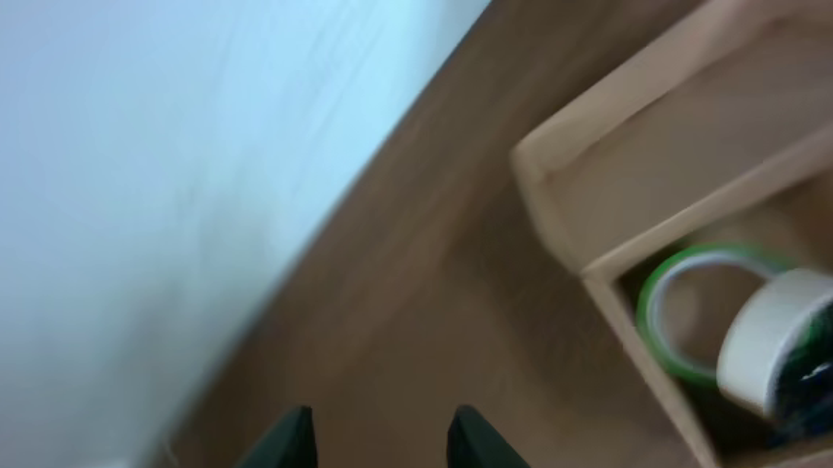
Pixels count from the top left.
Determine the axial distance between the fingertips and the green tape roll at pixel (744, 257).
19.6 cm more.
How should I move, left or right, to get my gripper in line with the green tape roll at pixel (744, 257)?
Going by the photo, right.
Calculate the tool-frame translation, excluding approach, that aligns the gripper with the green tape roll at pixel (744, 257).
It's 22.2 cm to the right and 5.4 cm down in the gripper's frame.
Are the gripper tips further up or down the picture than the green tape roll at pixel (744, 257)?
The gripper tips are further down in the picture.
